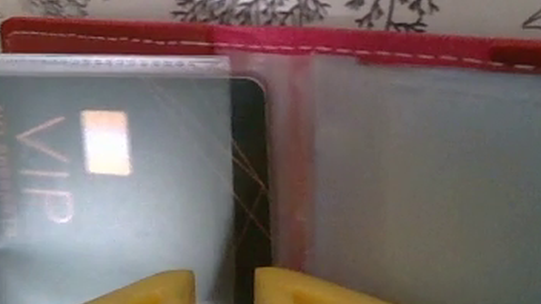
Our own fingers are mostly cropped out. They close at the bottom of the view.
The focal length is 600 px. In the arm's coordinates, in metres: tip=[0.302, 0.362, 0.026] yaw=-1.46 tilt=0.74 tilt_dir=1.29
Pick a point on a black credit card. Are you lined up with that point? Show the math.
Black credit card: pixel (106, 175)
Where the gripper would land if lowered vertically: (238, 286)
Gap right in the image ≈ -0.022 m
Gap up in the image ≈ 0.016 m
Image right, in the arm's axes = (cos(yaw), sin(yaw)) = (cos(-1.46), sin(-1.46)) = (0.111, -0.994)
Image up, in the arm's axes = (-sin(yaw), cos(yaw)) = (0.994, 0.111)
Move = gap right × image right + gap up × image up = -0.022 × (0.111, -0.994) + 0.016 × (0.994, 0.111) = (0.013, 0.024) m
New position = tip + move = (0.302, 0.362) + (0.013, 0.024) = (0.315, 0.386) m
Distance to move = √(0.013² + 0.024²) = 0.027 m
Lined up (within 0.02 m)? 0.027 ≥ 0.02, so no
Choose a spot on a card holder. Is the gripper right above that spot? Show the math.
Card holder: pixel (368, 48)
Where the gripper would land if lowered vertically: (238, 286)
Gap right in the image ≈ 0.017 m
Gap up in the image ≈ 0.039 m
Image right, in the arm's axes = (cos(yaw), sin(yaw)) = (cos(-1.46), sin(-1.46)) = (0.111, -0.994)
Image up, in the arm's axes = (-sin(yaw), cos(yaw)) = (0.994, 0.111)
Move = gap right × image right + gap up × image up = 0.017 × (0.111, -0.994) + 0.039 × (0.994, 0.111) = (0.041, -0.013) m
New position = tip + move = (0.302, 0.362) + (0.041, -0.013) = (0.343, 0.349) m
Distance to move = √(0.041² + (-0.013)²) = 0.043 m
Lined up (within 0.02 m)? 0.043 ≥ 0.02, so no
